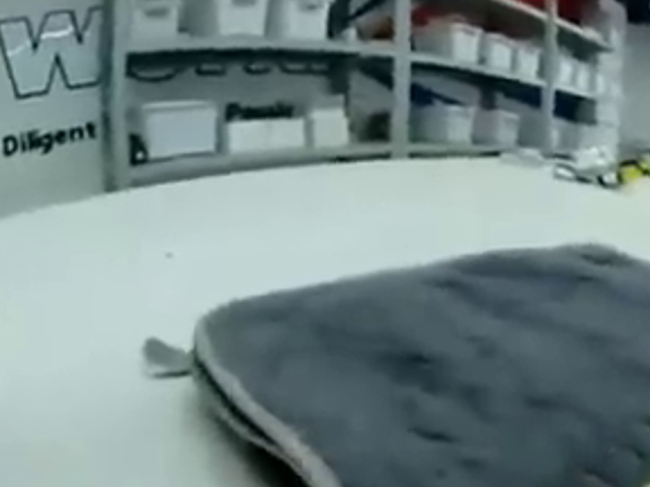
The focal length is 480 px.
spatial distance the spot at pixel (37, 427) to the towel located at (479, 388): 20.5 cm.
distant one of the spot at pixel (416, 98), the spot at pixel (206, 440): The spot at pixel (416, 98).
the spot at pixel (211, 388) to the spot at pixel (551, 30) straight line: 381.9 cm.
